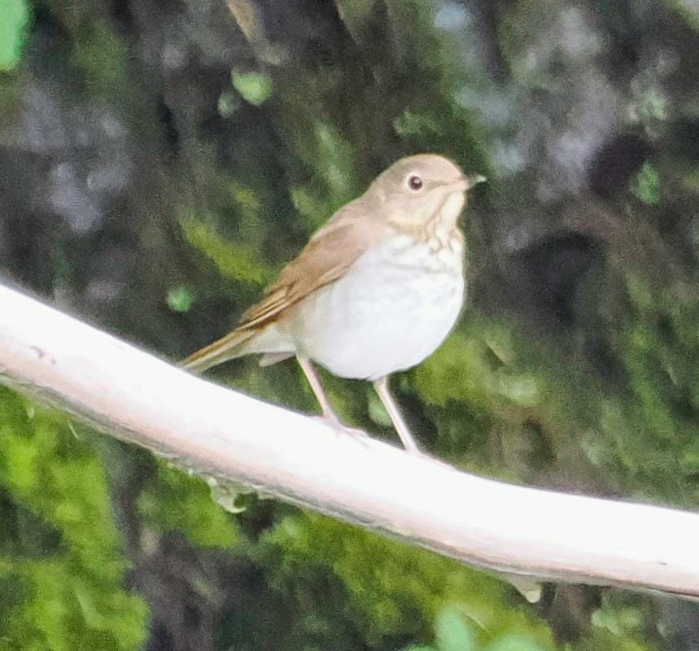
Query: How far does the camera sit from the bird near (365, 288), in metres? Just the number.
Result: 0.579
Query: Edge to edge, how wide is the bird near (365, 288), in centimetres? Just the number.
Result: 7.0
